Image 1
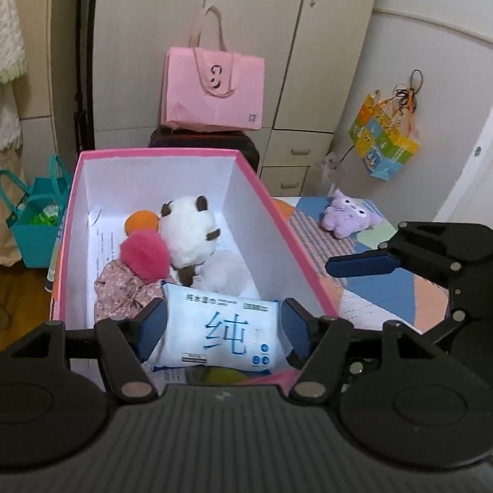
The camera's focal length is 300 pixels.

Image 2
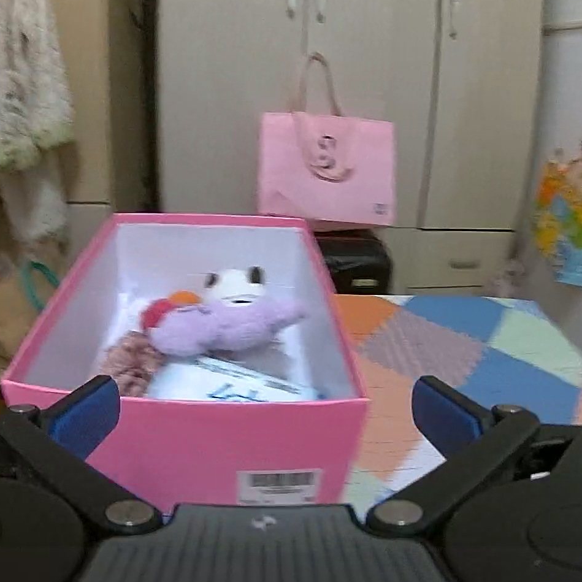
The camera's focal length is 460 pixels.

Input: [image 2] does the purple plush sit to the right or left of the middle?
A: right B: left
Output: B
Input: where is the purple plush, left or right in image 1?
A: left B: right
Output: B
